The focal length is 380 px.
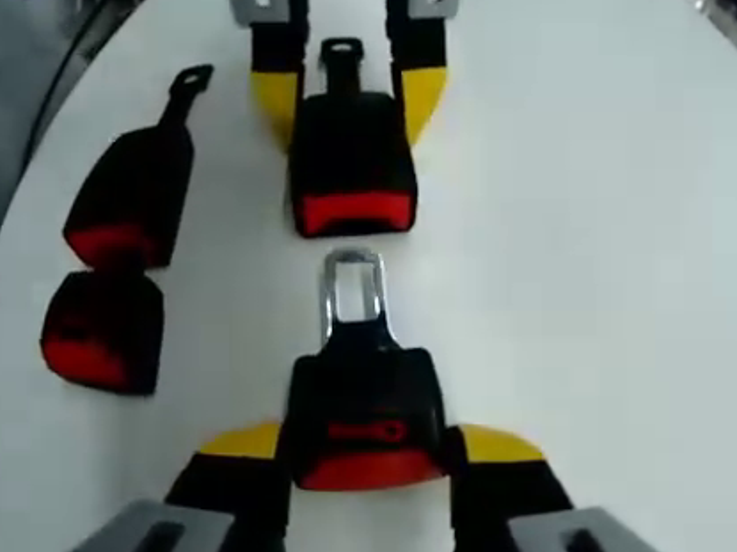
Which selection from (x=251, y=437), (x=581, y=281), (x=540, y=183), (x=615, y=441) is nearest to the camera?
(x=251, y=437)

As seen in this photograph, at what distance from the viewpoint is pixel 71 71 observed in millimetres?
222

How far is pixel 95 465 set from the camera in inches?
4.47

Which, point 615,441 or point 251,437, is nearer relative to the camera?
point 251,437

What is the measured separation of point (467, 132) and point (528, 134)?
3.9 centimetres

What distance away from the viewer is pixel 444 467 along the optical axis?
0.344ft

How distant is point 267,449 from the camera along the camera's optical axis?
88 mm

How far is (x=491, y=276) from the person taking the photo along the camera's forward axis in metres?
0.157

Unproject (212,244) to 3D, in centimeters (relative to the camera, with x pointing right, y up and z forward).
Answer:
(-7.1, 1.4, 15.9)

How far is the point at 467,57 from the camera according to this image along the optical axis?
22.9 centimetres

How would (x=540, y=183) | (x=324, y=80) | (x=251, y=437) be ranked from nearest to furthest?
(x=251, y=437)
(x=540, y=183)
(x=324, y=80)

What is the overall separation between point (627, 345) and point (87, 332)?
0.747 feet

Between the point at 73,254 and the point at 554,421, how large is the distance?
0.243 metres

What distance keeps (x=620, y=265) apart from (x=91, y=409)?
26.0 cm

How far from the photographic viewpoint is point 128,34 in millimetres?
257

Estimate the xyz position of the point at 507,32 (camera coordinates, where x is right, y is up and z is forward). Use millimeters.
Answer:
(119, 203, 253)

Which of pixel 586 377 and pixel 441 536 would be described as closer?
pixel 441 536

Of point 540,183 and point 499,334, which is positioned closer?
point 499,334

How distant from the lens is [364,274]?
0.508 ft

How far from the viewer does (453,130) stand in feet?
0.636

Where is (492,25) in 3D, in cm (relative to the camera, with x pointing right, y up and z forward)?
(10.9, 21.2, 25.7)

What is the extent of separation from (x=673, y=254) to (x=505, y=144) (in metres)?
0.122

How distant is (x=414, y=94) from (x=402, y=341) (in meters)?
0.104
